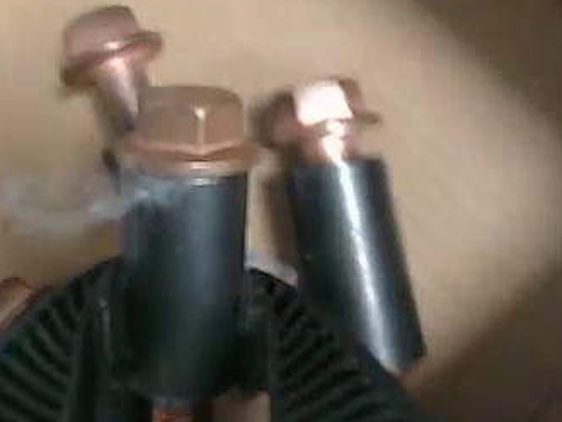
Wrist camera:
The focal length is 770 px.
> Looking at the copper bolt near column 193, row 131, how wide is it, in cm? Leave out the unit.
1.6
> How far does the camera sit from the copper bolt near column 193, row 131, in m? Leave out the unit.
0.110
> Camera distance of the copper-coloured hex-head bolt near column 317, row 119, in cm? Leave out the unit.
12.9
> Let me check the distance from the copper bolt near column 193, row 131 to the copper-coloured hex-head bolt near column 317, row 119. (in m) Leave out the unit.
0.028
